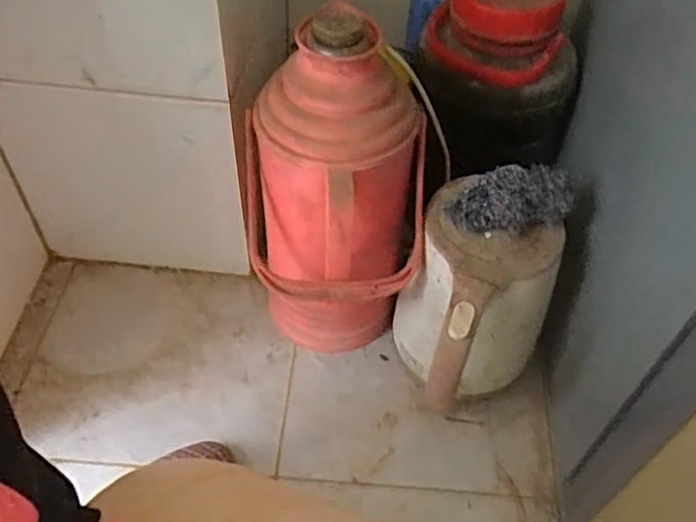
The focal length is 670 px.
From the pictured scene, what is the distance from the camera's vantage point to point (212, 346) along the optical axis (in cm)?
81.9

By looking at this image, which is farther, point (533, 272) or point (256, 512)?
point (533, 272)

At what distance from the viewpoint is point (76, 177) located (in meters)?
0.802

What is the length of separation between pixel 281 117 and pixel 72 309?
43.7 centimetres

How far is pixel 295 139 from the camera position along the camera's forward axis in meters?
0.603

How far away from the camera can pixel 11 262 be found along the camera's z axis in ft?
2.667

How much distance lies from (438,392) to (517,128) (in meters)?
0.325

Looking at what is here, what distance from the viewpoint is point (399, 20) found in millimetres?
1055

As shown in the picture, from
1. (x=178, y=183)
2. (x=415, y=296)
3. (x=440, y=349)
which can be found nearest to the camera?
(x=440, y=349)

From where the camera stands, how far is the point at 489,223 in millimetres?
641

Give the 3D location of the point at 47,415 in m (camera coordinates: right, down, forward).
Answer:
(-0.333, 0.171, 0.757)

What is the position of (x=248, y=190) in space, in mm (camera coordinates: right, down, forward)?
(-104, -74, 705)

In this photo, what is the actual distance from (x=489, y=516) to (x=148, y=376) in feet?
1.376

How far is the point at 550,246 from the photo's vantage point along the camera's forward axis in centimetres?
64.8

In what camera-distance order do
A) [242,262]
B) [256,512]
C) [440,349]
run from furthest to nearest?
[242,262] → [440,349] → [256,512]

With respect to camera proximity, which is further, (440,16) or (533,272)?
(440,16)

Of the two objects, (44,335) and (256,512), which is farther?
(44,335)

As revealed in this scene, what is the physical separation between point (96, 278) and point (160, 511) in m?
0.504

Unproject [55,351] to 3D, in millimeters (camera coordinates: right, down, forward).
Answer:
(-351, 109, 816)

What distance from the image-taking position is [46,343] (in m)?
0.823

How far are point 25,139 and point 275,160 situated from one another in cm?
31.8

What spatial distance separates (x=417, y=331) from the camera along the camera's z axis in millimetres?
738

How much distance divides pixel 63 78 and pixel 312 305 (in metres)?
0.347
